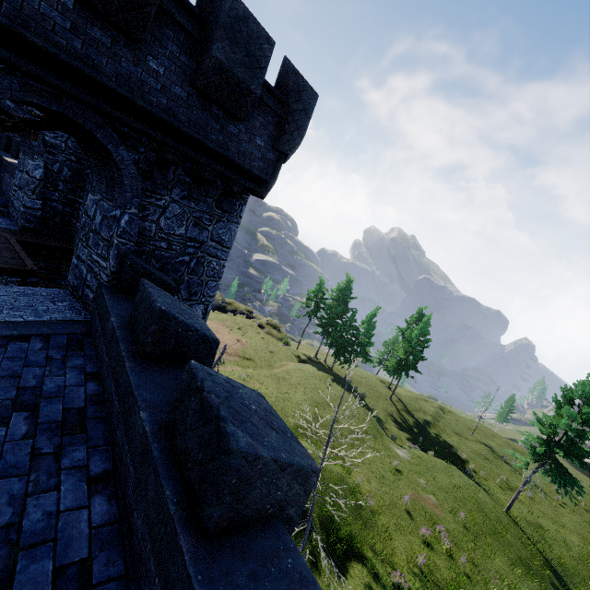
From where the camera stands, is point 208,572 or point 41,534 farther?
point 41,534

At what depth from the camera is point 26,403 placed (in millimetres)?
4344

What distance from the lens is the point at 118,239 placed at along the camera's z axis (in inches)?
264

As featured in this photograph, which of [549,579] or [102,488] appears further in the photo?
[549,579]

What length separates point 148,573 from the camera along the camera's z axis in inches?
108

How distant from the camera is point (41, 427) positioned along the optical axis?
13.3ft

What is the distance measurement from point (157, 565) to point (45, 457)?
87.9 inches

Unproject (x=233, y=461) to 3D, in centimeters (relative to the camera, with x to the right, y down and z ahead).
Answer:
(-48, 131, 233)

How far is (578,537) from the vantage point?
27141 millimetres

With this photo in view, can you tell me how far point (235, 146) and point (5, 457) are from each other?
287 inches

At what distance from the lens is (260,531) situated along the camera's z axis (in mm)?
2705

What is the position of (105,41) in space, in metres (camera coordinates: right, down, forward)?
(-3.20, -4.27, 4.98)

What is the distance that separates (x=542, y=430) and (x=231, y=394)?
30401 mm

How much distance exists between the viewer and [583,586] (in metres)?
21.6

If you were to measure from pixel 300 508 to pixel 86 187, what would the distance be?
551 inches

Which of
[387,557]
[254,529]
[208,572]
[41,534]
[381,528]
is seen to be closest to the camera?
[208,572]

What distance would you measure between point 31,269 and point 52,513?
7854 mm

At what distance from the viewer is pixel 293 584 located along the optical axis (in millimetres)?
2389

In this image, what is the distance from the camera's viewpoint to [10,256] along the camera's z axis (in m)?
8.84

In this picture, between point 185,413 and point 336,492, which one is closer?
point 185,413

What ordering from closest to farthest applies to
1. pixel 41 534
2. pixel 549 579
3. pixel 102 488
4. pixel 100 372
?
pixel 41 534 → pixel 102 488 → pixel 100 372 → pixel 549 579

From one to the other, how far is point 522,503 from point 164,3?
143 ft

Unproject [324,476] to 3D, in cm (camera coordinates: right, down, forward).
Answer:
(178, 1074, 1748)
